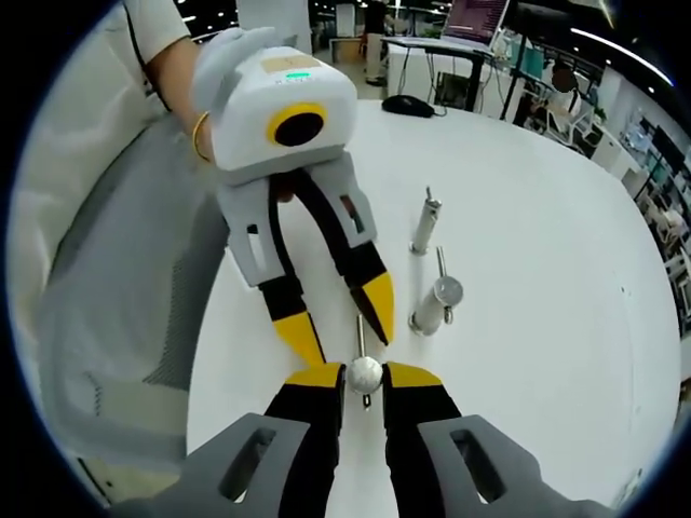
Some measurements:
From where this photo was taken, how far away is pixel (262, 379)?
The depth is 15.7 cm.

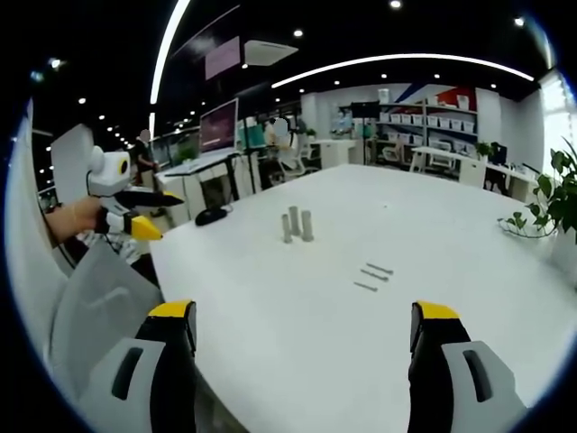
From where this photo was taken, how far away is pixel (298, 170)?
The depth is 258.8 cm.

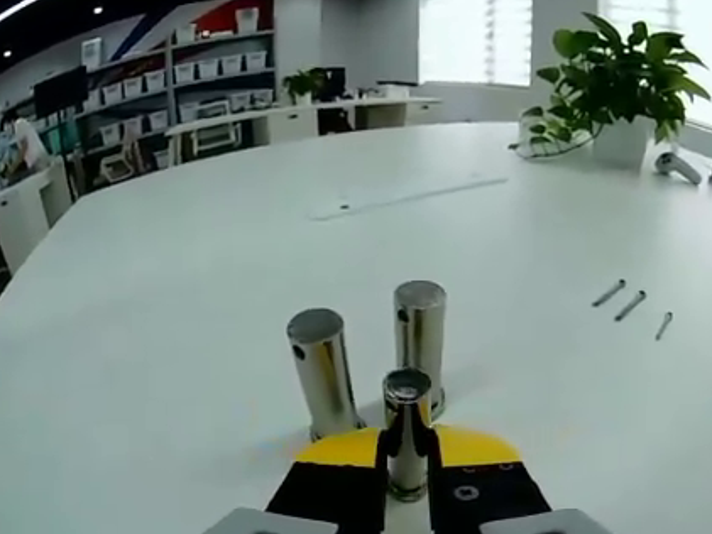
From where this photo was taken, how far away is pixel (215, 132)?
The depth is 355.6 cm.

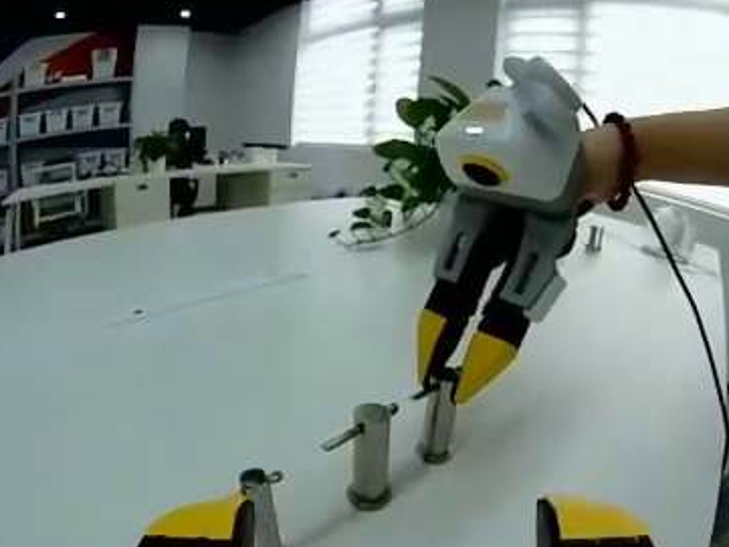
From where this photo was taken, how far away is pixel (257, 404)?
The depth is 31.8 cm.

